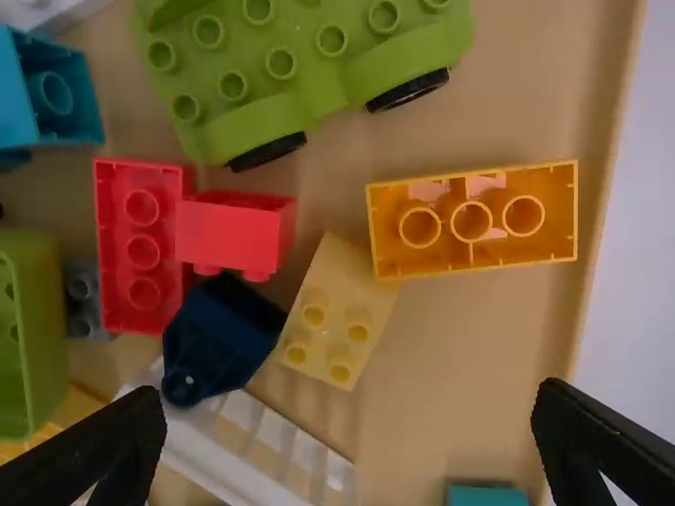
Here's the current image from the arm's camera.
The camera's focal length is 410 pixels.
Which side of the upturned orange-yellow brick at pixel (527, 216) needs a block so the pale yellow brick at pixel (335, 300) can't slide sideways into it, right or left, from the camera's view?
=> left
Does the upturned orange-yellow brick at pixel (527, 216) come before or after the image centre in a left-to-right scan?
=> after
